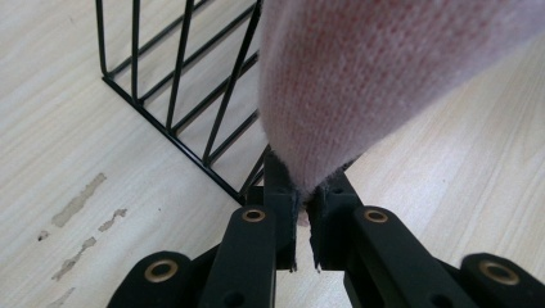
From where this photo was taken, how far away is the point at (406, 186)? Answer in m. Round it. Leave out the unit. 0.19
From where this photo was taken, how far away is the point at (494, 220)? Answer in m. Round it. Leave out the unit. 0.19
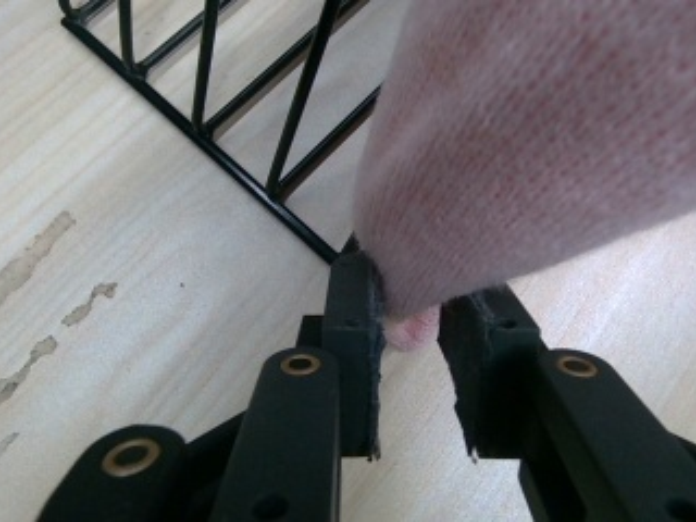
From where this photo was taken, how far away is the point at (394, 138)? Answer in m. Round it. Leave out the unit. 0.06
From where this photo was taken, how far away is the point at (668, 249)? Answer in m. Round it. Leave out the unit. 0.16
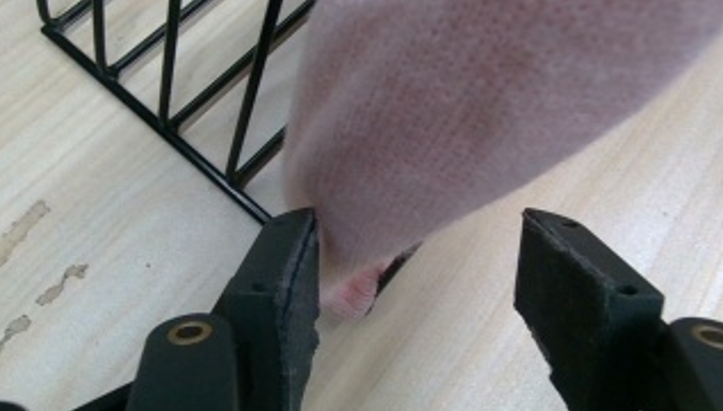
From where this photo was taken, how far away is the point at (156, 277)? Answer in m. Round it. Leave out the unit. 0.17
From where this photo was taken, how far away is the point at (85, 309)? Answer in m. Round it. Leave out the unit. 0.17
